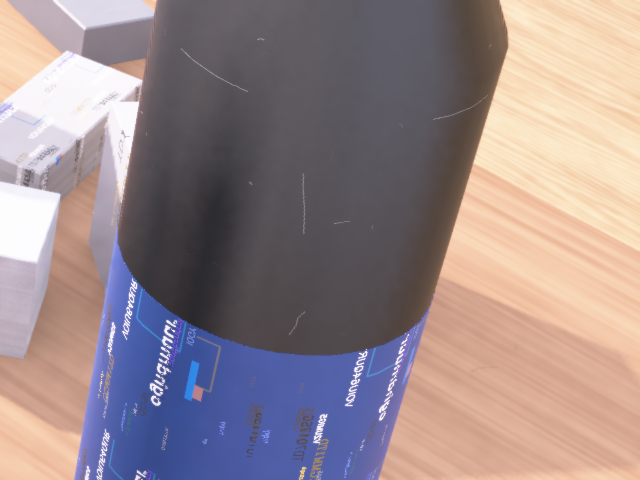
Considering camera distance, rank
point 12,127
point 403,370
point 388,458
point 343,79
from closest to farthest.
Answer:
point 343,79, point 403,370, point 388,458, point 12,127

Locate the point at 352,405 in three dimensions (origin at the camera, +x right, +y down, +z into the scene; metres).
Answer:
(0.009, 0.044, 0.471)

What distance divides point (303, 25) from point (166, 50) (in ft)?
0.135

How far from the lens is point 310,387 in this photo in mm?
460

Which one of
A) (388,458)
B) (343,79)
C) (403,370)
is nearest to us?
(343,79)

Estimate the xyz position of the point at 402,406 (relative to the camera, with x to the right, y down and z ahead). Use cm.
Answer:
(3.2, 6.4, 69.2)

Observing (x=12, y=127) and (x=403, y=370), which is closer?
(x=403, y=370)

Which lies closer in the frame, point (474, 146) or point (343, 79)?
point (343, 79)

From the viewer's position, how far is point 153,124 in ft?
1.453

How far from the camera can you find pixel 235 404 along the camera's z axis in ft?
1.516

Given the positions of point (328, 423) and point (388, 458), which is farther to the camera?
point (388, 458)

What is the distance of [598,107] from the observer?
275.5cm

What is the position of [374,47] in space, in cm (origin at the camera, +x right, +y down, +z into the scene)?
(1.2, -4.4, 40.8)

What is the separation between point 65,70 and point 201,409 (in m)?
0.356

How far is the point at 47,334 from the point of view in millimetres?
684

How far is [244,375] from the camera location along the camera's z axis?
17.97 inches

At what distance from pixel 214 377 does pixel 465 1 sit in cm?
11.7

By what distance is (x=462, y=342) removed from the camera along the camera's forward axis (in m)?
0.734

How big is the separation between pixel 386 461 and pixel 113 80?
0.757 ft

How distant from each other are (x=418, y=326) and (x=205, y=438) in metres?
0.064

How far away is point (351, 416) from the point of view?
474 millimetres

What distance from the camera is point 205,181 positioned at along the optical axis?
1.417ft

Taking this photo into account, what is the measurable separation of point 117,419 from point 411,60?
0.140 metres
